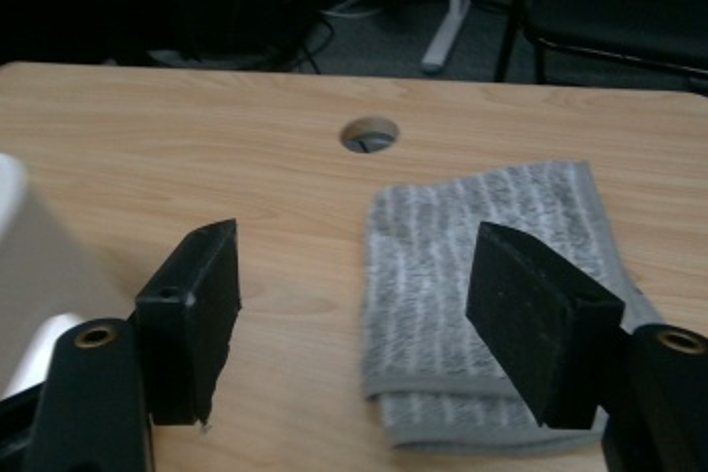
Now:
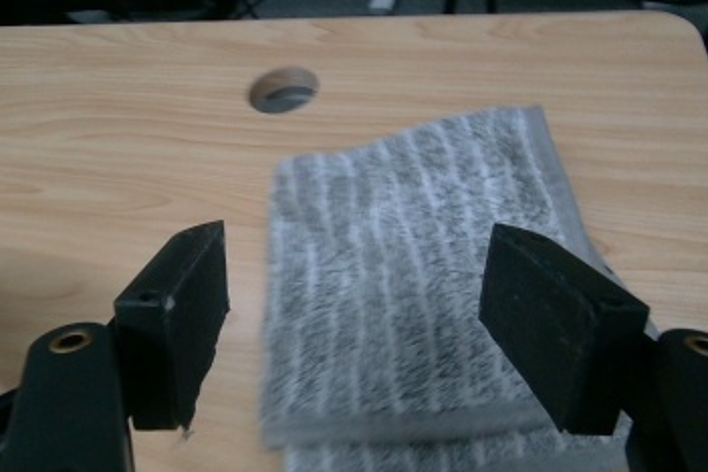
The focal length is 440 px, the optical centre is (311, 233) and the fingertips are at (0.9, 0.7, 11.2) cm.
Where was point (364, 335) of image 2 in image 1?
[444, 321]
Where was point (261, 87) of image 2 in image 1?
[350, 131]
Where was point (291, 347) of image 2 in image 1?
[387, 326]
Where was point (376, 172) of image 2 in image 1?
[453, 203]
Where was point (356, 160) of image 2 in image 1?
[438, 192]
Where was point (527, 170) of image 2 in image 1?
[575, 209]
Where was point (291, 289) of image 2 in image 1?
[386, 285]
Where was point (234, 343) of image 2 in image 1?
[331, 325]
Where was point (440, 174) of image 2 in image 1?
[505, 208]
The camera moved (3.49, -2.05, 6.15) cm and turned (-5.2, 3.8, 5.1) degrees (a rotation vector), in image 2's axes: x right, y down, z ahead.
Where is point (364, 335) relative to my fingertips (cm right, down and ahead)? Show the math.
Match in image 1: (444, 321)
Lens distortion: small
With the camera's turn undone = (444, 321) rotated by (5.2, -3.8, -5.1) degrees = (417, 268)
Shift in y = 268 - 335 = -67 px
Pixels from centre = 268 - 233 = 35 px
Depth = (focal length · move down - pixels from centre · move ahead) / shift = (440 · (-2.05) - 35 · 6.15) / (-67) = (-902 - 215.25) / (-67) = -1117.25 / (-67) = 16.7 cm
Right of the camera = (x - centre x) · depth / focal length = (364 - 311) · 16.7 / 440 = 2.0 cm
Down from the camera = (y - centre y) · depth / focal length = (335 - 233) · 16.7 / 440 = 3.9 cm
From the fingertips = (right, down, depth) - fingertips = (2.0, 3.9, 16.7) - (0.9, 0.7, 11.2) = (1.1, 3.2, 5.5) cm
Between the fingers? no
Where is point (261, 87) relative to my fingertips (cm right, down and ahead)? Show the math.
Match in image 1: (350, 131)
Lens distortion: small
With the camera's turn undone = (350, 131) rotated by (5.2, -3.8, -5.1) degrees = (310, 86)
Shift in x = 310 - 261 = 49 px
Pixels from centre = 310 - 311 = -1 px
Depth = (focal length · move right - pixels from centre · move ahead) / shift = (440 · 3.49 - (-1) · 6.15) / 49 = (1535.6 - (-6.15)) / 49 = 1541.75 / 49 = 31.5 cm
Right of the camera = (x - centre x) · depth / focal length = (261 - 311) · 31.5 / 440 = -3.6 cm
Down from the camera = (y - centre y) · depth / focal length = (87 - 233) · 31.5 / 440 = -10.5 cm
From the fingertips = (right, down, depth) - fingertips = (-3.6, -10.5, 31.5) - (0.9, 0.7, 11.2) = (-4.5, -11.2, 20.3) cm
Between the fingers? no
